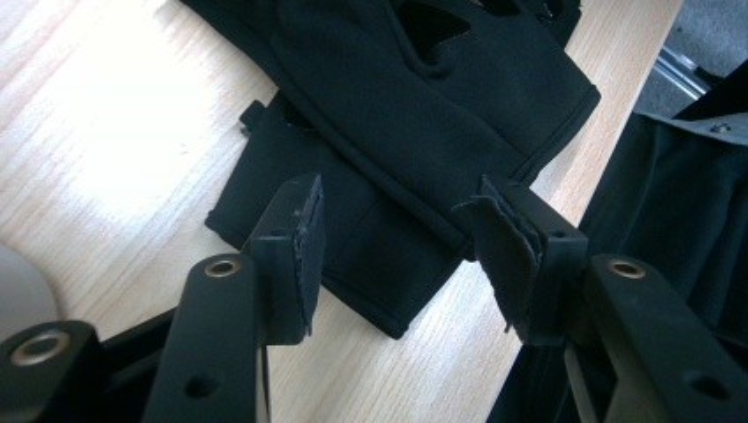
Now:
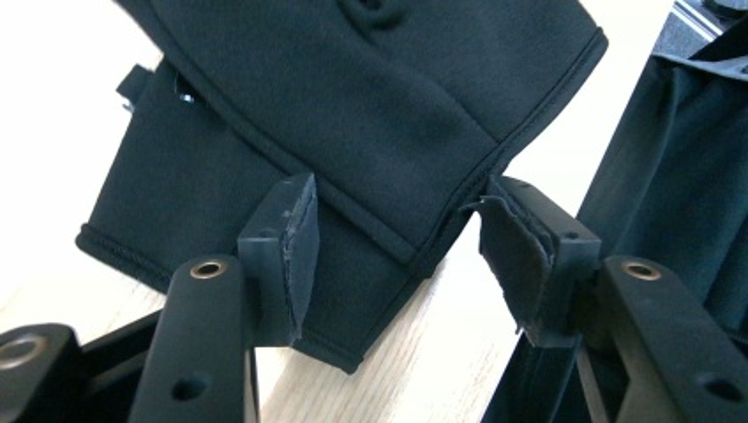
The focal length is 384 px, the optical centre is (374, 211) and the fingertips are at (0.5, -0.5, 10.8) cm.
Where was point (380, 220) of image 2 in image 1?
[437, 212]
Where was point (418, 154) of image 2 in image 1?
[465, 162]
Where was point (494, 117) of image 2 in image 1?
[522, 139]
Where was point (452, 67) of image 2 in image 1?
[488, 104]
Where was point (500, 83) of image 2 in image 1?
[524, 116]
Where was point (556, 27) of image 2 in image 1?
[563, 81]
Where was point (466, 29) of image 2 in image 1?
[498, 79]
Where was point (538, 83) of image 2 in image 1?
[553, 117]
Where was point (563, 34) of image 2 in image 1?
[568, 86]
